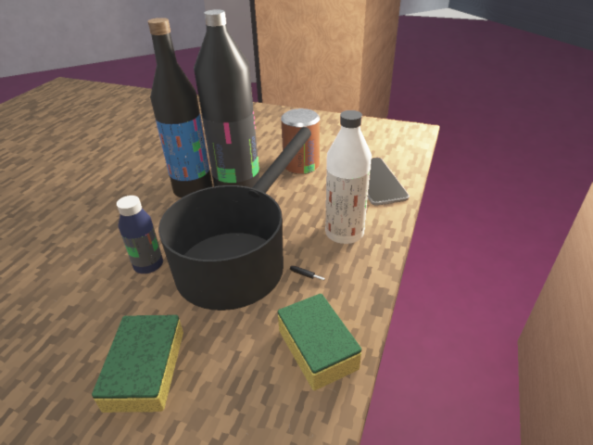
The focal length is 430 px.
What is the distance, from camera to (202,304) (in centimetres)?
59.3

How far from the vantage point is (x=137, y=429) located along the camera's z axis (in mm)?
468

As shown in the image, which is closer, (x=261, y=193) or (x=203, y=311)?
(x=203, y=311)

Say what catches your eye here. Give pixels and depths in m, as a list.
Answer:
- bottle (139, 235): 0.611 m
- can (310, 148): 0.829 m
- sponge (139, 364): 0.490 m

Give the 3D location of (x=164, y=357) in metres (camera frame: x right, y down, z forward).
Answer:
(-0.152, 0.155, 0.497)

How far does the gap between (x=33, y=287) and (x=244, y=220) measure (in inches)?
12.78

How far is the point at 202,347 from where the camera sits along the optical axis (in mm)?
549

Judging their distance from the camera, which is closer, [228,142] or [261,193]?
[261,193]

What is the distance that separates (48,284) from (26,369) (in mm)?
148

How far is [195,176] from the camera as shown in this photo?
783 mm

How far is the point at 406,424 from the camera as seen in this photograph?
1147mm

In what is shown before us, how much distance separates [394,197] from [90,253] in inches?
20.61

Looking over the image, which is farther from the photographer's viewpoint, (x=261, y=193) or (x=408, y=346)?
(x=408, y=346)

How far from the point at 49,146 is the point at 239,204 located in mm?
577

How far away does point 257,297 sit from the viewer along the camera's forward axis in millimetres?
600

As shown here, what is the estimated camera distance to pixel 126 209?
0.590m

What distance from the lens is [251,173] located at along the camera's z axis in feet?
2.560

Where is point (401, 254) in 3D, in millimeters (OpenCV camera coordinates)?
(164, 50, 674)
